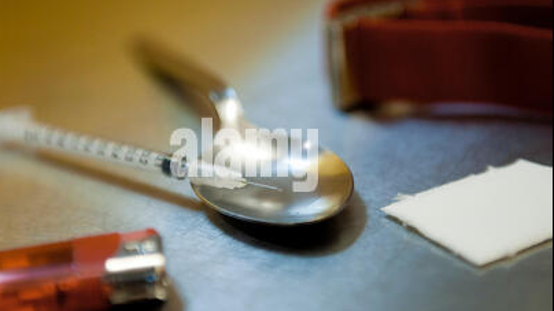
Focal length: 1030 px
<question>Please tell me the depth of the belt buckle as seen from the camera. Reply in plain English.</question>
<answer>Depth: 37.3 cm.</answer>
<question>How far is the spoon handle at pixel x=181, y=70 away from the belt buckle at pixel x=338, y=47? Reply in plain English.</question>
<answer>Looks like 6.4 cm.</answer>
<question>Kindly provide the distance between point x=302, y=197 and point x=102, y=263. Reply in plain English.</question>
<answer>6.3 cm</answer>
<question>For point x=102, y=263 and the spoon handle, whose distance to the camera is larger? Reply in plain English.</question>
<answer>The spoon handle sits farther back.</answer>
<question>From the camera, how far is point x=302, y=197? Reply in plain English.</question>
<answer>Somewhere near 30.5 cm.</answer>
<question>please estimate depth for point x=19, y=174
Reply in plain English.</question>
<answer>It's about 35.0 cm away.</answer>
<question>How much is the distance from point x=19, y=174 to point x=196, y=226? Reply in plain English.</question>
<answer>Roughly 7.4 cm in a straight line.</answer>
